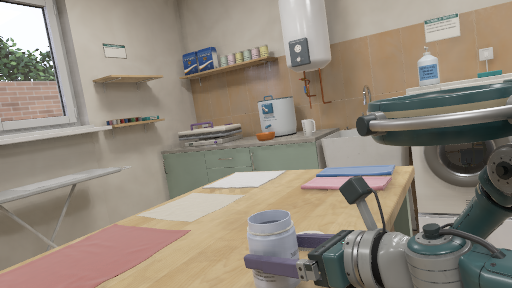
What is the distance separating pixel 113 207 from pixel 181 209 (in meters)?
2.142

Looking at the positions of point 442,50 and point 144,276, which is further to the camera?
point 442,50

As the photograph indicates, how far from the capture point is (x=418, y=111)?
488 millimetres

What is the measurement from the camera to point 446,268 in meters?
0.298

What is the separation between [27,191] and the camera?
1.952 metres

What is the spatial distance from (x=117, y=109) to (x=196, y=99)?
1.028 meters

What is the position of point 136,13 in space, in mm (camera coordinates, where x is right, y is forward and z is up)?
(-1167, 3269, 1275)

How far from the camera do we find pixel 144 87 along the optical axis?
129.32 inches

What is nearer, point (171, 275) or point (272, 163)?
point (171, 275)

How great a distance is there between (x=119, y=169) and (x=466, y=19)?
276.1cm

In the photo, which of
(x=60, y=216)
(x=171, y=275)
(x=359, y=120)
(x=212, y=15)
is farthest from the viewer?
(x=212, y=15)

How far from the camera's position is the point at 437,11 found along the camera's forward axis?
8.279 feet

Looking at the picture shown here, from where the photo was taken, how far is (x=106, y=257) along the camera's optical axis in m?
0.736

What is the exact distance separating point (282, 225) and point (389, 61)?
2644 millimetres

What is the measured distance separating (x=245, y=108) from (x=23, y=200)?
6.802 feet

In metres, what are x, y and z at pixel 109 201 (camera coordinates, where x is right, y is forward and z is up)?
(-1.257, 2.873, -0.494)

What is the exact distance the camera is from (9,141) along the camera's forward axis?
2.097 meters

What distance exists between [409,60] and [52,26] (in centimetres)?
286.4

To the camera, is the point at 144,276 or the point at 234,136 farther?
the point at 234,136

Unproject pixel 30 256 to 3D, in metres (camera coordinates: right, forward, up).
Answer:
(-1.568, 2.328, -0.782)

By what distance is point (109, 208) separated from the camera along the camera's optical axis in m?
2.868

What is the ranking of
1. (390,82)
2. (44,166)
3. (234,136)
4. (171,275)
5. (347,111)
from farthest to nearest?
1. (234,136)
2. (347,111)
3. (390,82)
4. (44,166)
5. (171,275)

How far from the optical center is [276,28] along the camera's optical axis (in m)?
3.206
